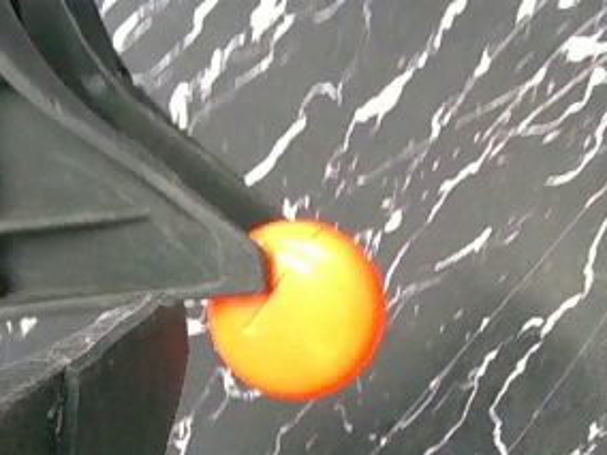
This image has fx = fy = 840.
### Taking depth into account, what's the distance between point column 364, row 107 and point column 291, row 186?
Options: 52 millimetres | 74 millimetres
52 millimetres

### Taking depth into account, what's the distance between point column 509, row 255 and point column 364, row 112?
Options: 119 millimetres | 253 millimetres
119 millimetres

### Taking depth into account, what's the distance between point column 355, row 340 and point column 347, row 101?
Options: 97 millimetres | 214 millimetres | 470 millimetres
214 millimetres

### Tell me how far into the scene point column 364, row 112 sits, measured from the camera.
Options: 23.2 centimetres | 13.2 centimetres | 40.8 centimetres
40.8 centimetres

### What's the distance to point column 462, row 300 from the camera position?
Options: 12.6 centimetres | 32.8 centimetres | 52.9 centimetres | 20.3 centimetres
32.8 centimetres

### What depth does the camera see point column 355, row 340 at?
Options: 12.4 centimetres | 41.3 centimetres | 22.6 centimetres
22.6 centimetres

